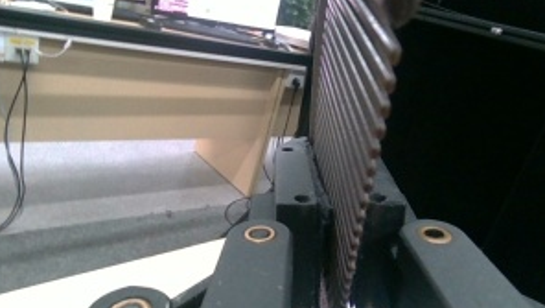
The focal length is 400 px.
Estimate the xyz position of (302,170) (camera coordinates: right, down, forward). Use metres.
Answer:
(0.008, 0.004, 0.102)

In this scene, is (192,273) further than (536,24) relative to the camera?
No

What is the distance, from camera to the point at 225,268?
66mm

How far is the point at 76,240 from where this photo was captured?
1458 millimetres

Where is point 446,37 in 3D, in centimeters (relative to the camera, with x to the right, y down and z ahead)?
(51.3, -34.1, 117.3)

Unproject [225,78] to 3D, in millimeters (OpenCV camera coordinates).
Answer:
(-196, -315, 1693)

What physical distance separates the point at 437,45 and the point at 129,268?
109.9 cm

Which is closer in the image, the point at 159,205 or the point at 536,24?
the point at 536,24

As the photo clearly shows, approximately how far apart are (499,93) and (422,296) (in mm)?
1194

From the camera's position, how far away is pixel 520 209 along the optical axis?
1.066 m

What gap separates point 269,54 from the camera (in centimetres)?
133.4

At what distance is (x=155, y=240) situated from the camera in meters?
1.562

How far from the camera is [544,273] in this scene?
3.396 feet

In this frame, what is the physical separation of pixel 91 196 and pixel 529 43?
167.7 centimetres

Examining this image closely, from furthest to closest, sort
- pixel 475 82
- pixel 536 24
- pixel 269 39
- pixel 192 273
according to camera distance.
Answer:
1. pixel 269 39
2. pixel 475 82
3. pixel 536 24
4. pixel 192 273

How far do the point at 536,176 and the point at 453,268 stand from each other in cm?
117.4

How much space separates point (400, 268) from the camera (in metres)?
0.075

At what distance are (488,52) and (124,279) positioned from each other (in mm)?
1090

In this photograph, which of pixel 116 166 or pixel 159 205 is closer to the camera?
pixel 159 205

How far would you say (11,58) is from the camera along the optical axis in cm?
121.4

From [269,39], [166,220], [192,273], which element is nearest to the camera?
[192,273]

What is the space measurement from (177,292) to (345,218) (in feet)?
1.260

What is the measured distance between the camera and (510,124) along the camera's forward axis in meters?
1.067
